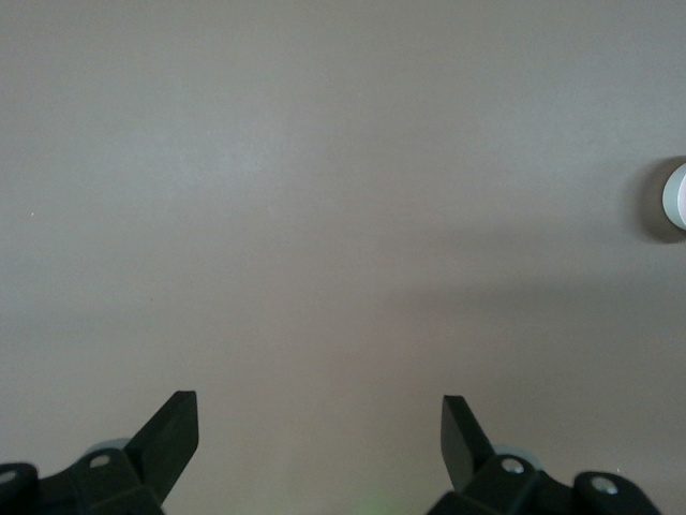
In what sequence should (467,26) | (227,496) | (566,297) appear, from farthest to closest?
(227,496), (566,297), (467,26)

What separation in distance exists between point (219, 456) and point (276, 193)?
16.19 inches

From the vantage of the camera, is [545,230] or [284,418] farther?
[284,418]

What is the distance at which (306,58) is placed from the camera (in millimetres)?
551

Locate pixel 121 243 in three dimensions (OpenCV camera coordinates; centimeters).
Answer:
(-32.2, -2.7, 59.2)

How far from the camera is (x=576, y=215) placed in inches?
22.58

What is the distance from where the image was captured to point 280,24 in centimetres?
54.5

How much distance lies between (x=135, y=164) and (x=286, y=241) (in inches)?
9.29

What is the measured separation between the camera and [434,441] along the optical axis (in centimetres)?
62.5

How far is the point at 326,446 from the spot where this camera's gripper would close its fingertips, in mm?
516

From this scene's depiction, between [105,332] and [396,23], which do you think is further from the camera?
[105,332]

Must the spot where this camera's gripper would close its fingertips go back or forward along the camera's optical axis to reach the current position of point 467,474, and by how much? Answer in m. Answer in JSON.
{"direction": "back", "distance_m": 0.046}

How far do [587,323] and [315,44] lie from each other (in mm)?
544

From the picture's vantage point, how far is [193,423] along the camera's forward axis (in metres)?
0.149

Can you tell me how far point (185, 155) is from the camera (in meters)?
0.572

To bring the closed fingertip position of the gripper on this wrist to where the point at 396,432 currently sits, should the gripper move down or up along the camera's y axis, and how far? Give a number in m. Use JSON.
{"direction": "down", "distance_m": 0.195}

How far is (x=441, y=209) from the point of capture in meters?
0.576

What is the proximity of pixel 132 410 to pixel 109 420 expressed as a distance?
0.131ft

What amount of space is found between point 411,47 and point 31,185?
0.560 m

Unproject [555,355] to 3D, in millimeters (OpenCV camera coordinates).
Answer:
(305, 136, 602)

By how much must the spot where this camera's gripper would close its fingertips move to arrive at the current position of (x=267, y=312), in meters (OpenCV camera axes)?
(-0.104, 0.011, 0.438)

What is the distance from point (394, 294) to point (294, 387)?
0.672ft

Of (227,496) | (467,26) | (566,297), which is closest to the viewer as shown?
(467,26)

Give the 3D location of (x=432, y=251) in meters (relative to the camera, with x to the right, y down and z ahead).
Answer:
(0.121, -0.015, 0.585)

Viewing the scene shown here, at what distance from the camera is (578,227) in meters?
0.576

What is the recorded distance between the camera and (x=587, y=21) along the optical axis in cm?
53.8
